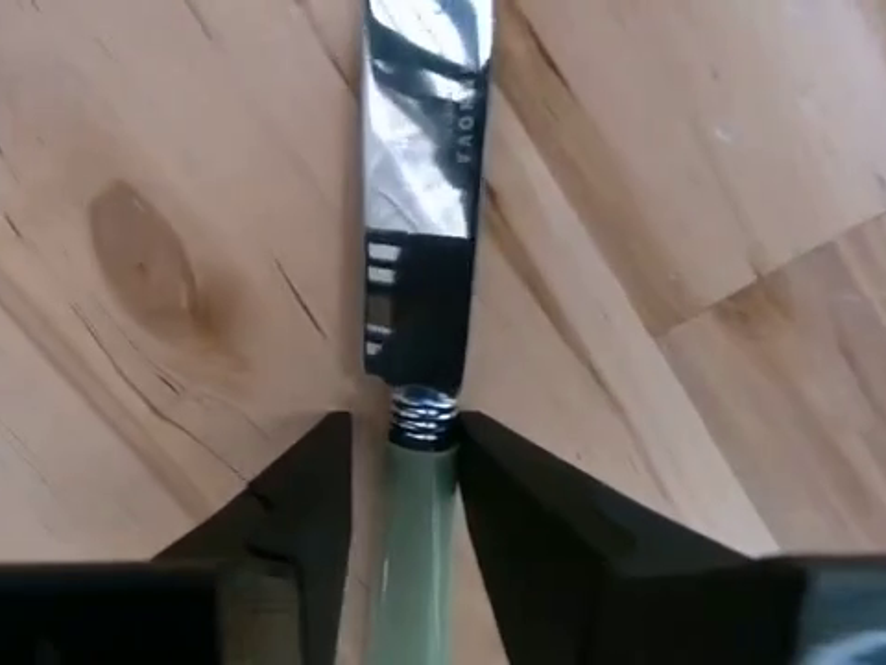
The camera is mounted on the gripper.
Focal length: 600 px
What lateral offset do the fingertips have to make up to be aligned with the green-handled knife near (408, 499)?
Left by 0.3cm.
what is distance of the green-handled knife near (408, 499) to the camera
9.4cm.
